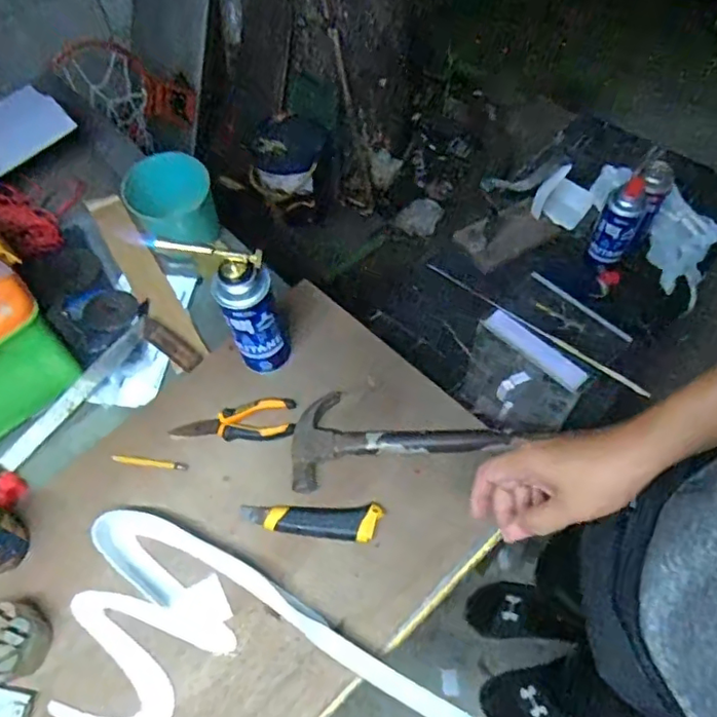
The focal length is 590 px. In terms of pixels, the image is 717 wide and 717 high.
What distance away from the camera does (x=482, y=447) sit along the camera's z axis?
697mm

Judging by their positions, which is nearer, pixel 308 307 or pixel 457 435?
pixel 457 435

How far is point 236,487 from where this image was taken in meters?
0.71

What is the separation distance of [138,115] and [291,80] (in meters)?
0.47

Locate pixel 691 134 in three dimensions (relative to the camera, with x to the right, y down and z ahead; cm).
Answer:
(70.7, -47.6, 124.7)

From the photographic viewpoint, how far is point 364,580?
2.157 ft

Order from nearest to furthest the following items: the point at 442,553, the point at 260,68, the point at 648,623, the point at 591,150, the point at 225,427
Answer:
the point at 648,623, the point at 442,553, the point at 225,427, the point at 591,150, the point at 260,68

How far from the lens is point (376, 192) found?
69.50 inches

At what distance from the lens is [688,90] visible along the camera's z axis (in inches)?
45.52

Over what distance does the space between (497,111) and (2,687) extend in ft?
5.91

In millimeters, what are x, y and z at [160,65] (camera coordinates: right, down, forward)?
(-557, -826, 1656)

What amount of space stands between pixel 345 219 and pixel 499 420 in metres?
1.07

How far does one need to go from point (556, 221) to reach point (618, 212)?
190 mm

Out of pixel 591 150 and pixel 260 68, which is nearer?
pixel 591 150

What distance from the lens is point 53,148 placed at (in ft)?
3.33

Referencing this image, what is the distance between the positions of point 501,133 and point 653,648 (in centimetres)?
173.3

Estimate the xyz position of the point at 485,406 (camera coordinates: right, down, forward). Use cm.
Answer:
(19.7, 7.4, 91.2)

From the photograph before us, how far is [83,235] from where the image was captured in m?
0.93

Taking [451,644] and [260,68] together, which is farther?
[260,68]

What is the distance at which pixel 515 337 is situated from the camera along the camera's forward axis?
76.3 centimetres

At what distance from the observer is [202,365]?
31.47 inches

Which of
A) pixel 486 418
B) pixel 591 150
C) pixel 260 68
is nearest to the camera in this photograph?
pixel 486 418

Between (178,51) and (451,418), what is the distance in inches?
56.34
